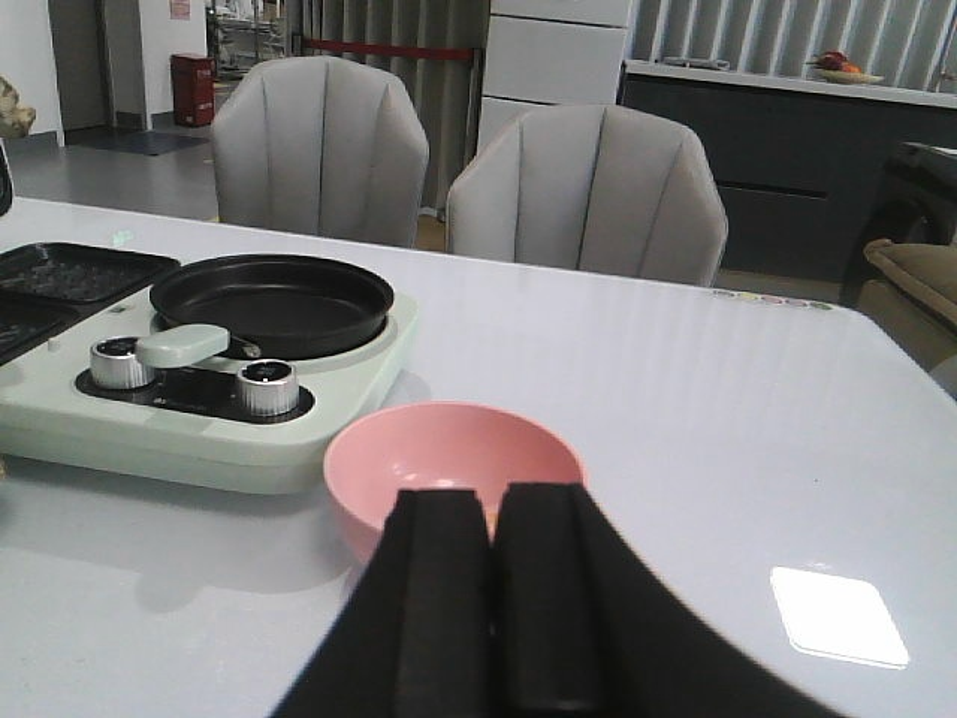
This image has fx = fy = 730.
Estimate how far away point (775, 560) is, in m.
0.423
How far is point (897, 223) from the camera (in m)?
1.863
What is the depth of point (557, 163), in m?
1.322
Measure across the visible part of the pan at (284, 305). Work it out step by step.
Actual size ≈ 15.3 cm
Edge pixels: (154, 307), (389, 307)
Size in pixels = 389 - 154 = 235 px
